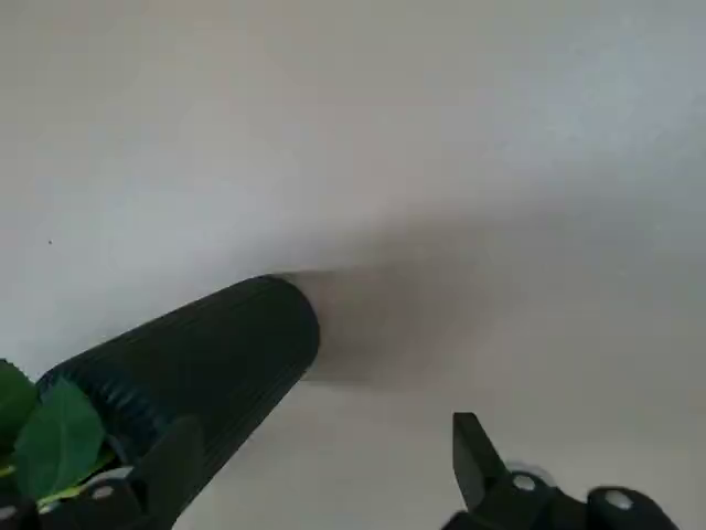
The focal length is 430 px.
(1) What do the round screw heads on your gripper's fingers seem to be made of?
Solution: They seem to be made of metal.
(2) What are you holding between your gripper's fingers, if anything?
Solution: Nothing
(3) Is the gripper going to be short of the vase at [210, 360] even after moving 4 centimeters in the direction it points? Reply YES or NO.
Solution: YES
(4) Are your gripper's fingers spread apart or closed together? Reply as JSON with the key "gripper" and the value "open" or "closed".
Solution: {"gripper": "open"}
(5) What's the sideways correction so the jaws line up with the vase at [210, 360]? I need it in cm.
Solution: 7 centimeters to the left
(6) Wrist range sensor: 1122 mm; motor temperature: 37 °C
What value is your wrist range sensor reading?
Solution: 1122 mm
